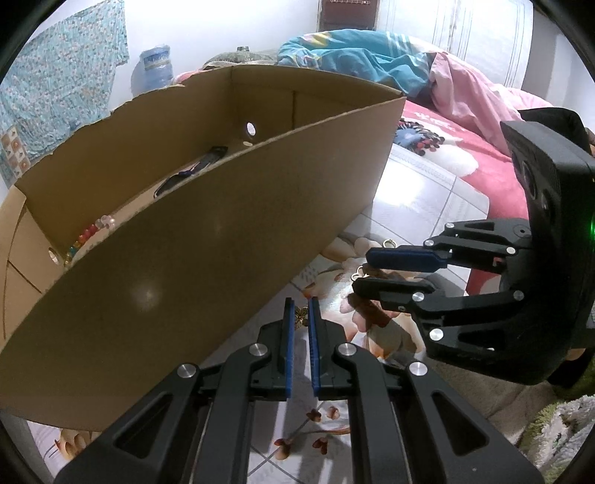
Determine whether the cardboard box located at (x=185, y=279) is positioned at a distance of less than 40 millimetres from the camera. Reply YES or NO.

NO

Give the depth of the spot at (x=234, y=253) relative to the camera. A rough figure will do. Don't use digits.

seventy-nine millimetres

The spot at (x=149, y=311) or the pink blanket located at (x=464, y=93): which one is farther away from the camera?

the pink blanket located at (x=464, y=93)

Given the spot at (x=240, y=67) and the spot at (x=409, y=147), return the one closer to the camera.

the spot at (x=240, y=67)

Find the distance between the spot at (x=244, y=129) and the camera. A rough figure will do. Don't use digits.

two hundred seventy-three millimetres

